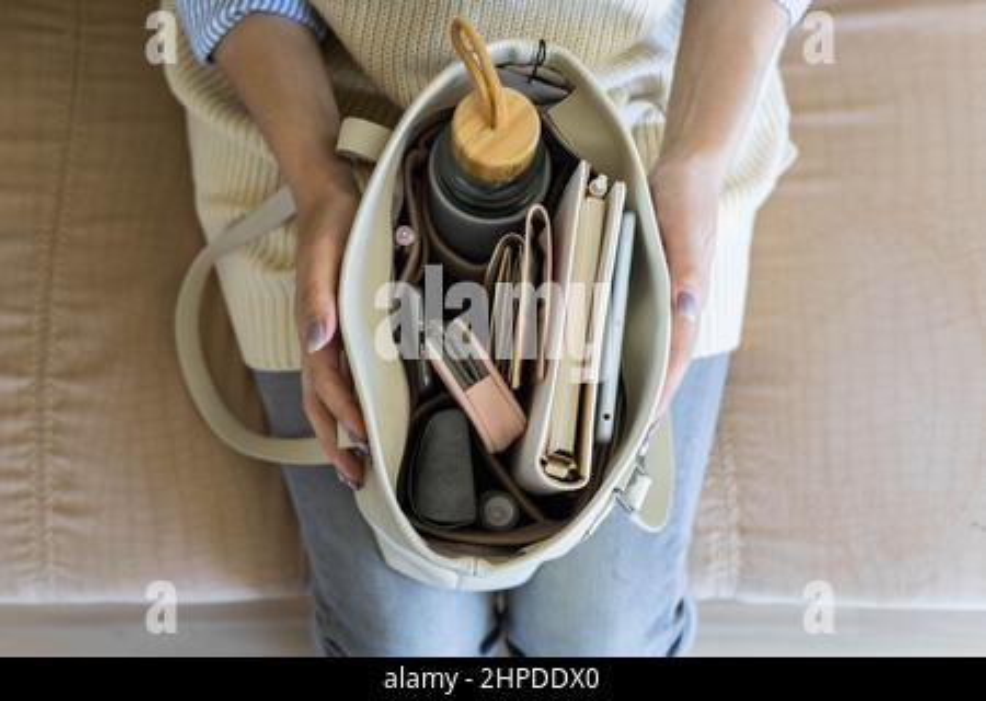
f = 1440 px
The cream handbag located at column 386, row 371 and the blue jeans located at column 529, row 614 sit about 0.28 m from each other.
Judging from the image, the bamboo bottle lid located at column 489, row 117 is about 0.09 m long.
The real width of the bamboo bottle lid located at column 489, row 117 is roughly 0.04 m.
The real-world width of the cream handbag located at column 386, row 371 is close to 0.31 m.
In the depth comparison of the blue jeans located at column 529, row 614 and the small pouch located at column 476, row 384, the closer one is the small pouch.
